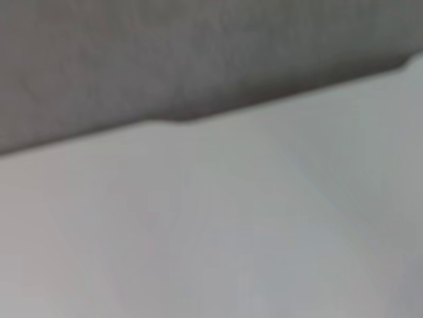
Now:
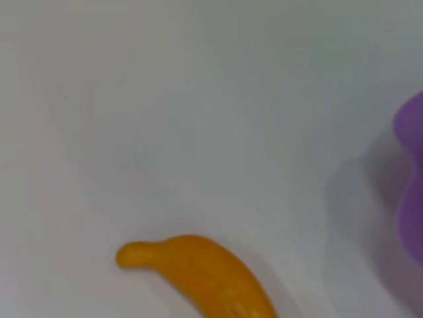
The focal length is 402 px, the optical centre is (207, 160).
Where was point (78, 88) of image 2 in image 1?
[198, 206]
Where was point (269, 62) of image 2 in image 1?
[363, 211]
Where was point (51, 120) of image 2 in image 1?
[173, 229]
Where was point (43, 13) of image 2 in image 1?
[177, 146]
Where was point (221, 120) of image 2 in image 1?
[319, 253]
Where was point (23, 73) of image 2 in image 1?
[155, 188]
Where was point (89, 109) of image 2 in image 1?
[205, 225]
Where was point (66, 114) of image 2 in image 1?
[186, 226]
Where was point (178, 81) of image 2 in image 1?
[281, 214]
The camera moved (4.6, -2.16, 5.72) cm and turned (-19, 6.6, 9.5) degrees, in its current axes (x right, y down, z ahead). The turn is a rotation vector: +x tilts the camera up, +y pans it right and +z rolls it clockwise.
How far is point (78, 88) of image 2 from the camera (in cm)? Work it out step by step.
Match in image 1: (198, 206)
Lens distortion: small
Corrected for the turn = (198, 206) rotated by (19, -6.6, -9.5) degrees = (147, 76)
Disparity in x = 147 - 78 = 69 px
Pixels from centre = 147 - 207 = -60 px
Depth = (focal length * move right - pixels from centre * move ahead) / disparity = (402 * 4.6 - (-60) * 5.72) / 69 = (1849.2 - (-343.2)) / 69 = 2192.4 / 69 = 31.8 cm
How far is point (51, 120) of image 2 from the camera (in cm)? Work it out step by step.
Match in image 1: (173, 229)
Lens distortion: small
Corrected for the turn = (173, 229) rotated by (19, -6.6, -9.5) degrees = (127, 104)
Disparity in x = 127 - 51 = 76 px
Pixels from centre = 127 - 207 = -80 px
Depth = (focal length * move right - pixels from centre * move ahead) / disparity = (402 * 4.6 - (-80) * 5.72) / 76 = (1849.2 - (-457.6)) / 76 = 2306.8 / 76 = 30.4 cm
